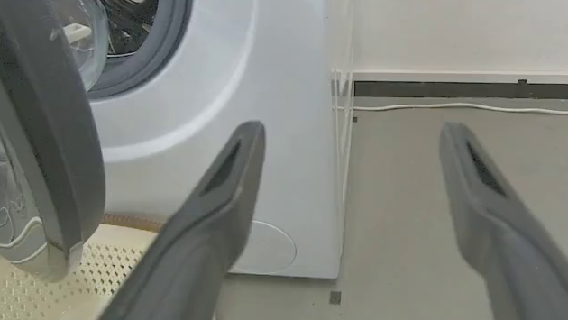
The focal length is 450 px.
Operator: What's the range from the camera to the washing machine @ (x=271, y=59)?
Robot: Maybe 0.435 m.
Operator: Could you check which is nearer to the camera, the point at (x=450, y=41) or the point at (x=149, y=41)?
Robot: The point at (x=149, y=41), I think.
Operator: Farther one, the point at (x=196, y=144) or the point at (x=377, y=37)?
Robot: The point at (x=377, y=37) is deeper.
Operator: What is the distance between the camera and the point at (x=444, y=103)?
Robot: I'd say 1.005 m.
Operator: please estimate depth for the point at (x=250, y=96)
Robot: It's roughly 0.469 m from the lens.
